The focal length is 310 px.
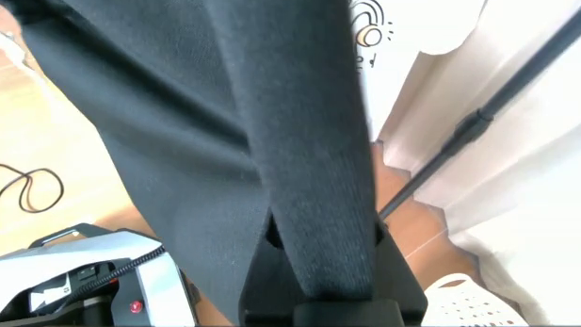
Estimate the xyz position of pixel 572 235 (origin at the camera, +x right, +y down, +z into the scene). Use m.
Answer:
(0.757, 0.192, 0.808)

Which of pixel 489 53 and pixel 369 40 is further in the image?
pixel 489 53

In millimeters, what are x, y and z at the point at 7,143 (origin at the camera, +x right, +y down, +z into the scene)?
(-1092, -76, 1162)

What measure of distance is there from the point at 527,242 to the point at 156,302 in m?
1.100

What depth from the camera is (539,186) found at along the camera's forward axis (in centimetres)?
82.0

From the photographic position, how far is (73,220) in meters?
1.056

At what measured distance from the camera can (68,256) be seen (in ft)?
2.556

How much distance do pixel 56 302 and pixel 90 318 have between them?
0.334 feet

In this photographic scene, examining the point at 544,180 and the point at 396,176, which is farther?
the point at 396,176

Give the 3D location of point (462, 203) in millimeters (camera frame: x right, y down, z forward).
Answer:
(651, 149, 1146)

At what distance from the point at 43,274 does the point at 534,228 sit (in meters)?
1.357

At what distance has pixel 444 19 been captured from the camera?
527 mm

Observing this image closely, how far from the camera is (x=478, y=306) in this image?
34.29 inches

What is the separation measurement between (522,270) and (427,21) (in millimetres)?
933

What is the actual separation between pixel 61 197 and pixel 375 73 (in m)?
1.140

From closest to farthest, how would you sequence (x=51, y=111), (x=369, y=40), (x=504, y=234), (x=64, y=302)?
1. (x=369, y=40)
2. (x=64, y=302)
3. (x=504, y=234)
4. (x=51, y=111)

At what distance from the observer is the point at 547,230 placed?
0.871 meters

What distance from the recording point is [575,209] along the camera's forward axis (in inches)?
30.30

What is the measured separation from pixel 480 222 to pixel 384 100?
0.653 metres

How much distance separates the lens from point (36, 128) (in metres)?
1.210

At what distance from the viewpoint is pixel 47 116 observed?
1245 millimetres

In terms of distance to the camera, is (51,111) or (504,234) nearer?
(504,234)

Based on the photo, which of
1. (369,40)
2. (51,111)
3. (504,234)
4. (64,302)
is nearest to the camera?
(369,40)
